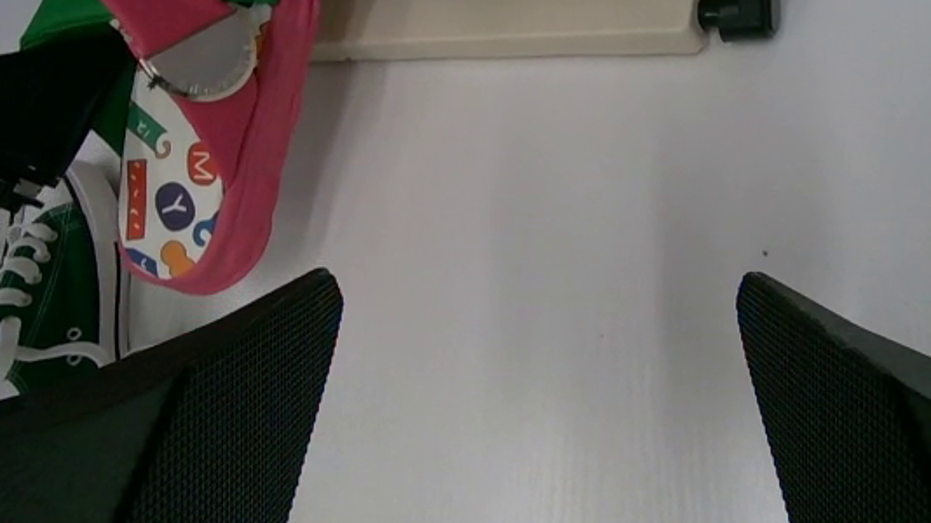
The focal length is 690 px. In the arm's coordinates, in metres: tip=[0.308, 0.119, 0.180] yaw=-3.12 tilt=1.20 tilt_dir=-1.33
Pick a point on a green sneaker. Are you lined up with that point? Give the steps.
Green sneaker: at (58, 298)
Spot straight below the gripper: (730, 341)
Gap right in the picture ≈ -0.433 m
Gap up in the picture ≈ 0.037 m
Picture right, in the arm's axes = (cos(yaw), sin(yaw)) = (cos(-3.12), sin(-3.12)) = (-1.000, -0.022)
Picture up, in the arm's axes = (-sin(yaw), cos(yaw)) = (0.022, -1.000)
Move = gap right × picture right + gap up × picture up = -0.433 × (-1.000, -0.022) + 0.037 × (0.022, -1.000) = (0.434, -0.027) m
Goal = tip + move = (0.308, 0.119) + (0.434, -0.027) = (0.742, 0.092) m
Length of the move = √(0.434² + (-0.027)²) = 0.435 m
Lined up (within 0.02 m)? 0.435 ≥ 0.02, so no
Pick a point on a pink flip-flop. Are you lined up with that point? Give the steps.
Pink flip-flop: at (220, 86)
Spot straight below the gripper: (730, 341)
Gap right in the picture ≈ -0.206 m
Gap up in the picture ≈ 0.118 m
Picture right, in the arm's axes = (cos(yaw), sin(yaw)) = (cos(-3.12), sin(-3.12)) = (-1.000, -0.022)
Picture up, in the arm's axes = (-sin(yaw), cos(yaw)) = (0.022, -1.000)
Move = gap right × picture right + gap up × picture up = -0.206 × (-1.000, -0.022) + 0.118 × (0.022, -1.000) = (0.209, -0.113) m
Goal = tip + move = (0.308, 0.119) + (0.209, -0.113) = (0.517, 0.006) m
Length of the move = √(0.209² + (-0.113)²) = 0.238 m
Lined up (within 0.02 m)? 0.238 ≥ 0.02, so no
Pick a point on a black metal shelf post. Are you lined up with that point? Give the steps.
Black metal shelf post: at (747, 7)
Spot straight below the gripper: (730, 341)
Gap right in the picture ≈ 0.024 m
Gap up in the picture ≈ 0.139 m
Picture right, in the arm's axes = (cos(yaw), sin(yaw)) = (cos(-3.12), sin(-3.12)) = (-1.000, -0.022)
Picture up, in the arm's axes = (-sin(yaw), cos(yaw)) = (0.022, -1.000)
Move = gap right × picture right + gap up × picture up = 0.024 × (-1.000, -0.022) + 0.139 × (0.022, -1.000) = (-0.021, -0.140) m
Goal = tip + move = (0.308, 0.119) + (-0.021, -0.140) = (0.287, -0.021) m
Length of the move = √((-0.021)² + (-0.140)²) = 0.142 m
Lined up (within 0.02 m)? 0.142 ≥ 0.02, so no
